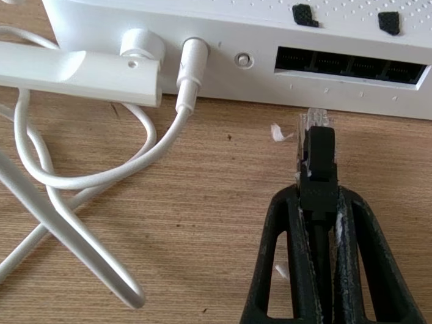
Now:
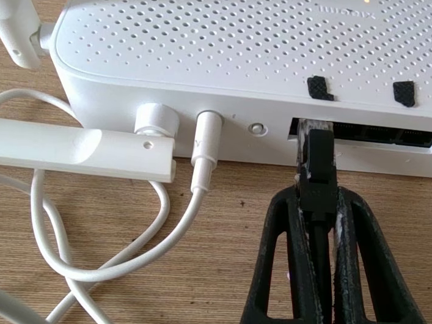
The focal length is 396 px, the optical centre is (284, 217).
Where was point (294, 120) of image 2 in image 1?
[280, 49]
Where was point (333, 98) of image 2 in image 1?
[318, 24]
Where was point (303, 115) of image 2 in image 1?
[289, 44]
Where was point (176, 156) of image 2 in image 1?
[162, 90]
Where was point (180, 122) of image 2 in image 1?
[166, 50]
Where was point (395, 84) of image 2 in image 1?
[380, 14]
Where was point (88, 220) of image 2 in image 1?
[74, 149]
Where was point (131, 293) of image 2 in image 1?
[116, 215]
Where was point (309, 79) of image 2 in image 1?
[294, 7]
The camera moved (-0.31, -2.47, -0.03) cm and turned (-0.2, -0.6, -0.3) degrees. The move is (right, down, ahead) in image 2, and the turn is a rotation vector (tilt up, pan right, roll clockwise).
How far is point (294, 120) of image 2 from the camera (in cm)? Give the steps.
In image 1: (280, 49)
Lens distortion: small
With the camera's turn undone = (280, 49) rotated by (0.2, 0.6, 0.3) degrees = (285, 47)
Disparity in y = 47 - 120 = -73 px
Pixels from centre = 47 - 217 = -170 px
Depth = (focal length × move down - pixels from centre × move ahead) / disparity = (396 × (-2.47) - (-170) × (-0.03)) / (-73) = (-978.12 - 5.1) / (-73) = -983.22 / (-73) = 13.5 cm
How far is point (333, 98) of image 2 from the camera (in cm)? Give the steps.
In image 1: (318, 24)
Lens distortion: small
With the camera's turn undone = (318, 24) rotated by (0.2, 0.6, 0.3) degrees = (323, 22)
Disparity in y = 22 - 98 = -76 px
Pixels from centre = 22 - 217 = -195 px
Depth = (focal length × move down - pixels from centre × move ahead) / disparity = (396 × (-2.47) - (-195) × (-0.03)) / (-76) = (-978.12 - 5.85) / (-76) = -983.97 / (-76) = 12.9 cm
